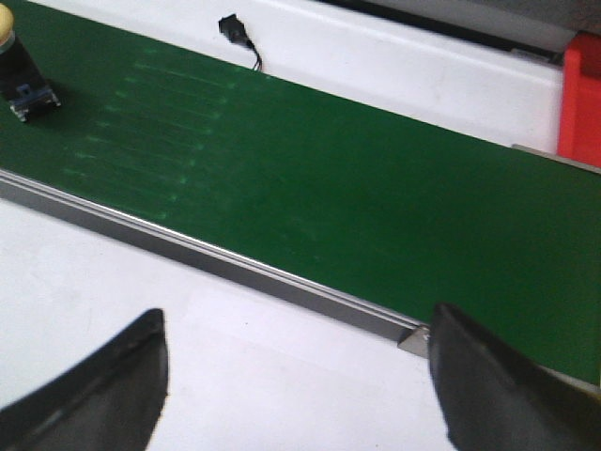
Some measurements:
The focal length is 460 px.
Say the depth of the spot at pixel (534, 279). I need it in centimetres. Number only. 30.0
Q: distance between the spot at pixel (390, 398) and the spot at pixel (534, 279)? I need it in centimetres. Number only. 12.8
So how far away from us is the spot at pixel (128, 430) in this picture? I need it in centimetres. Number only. 8.9
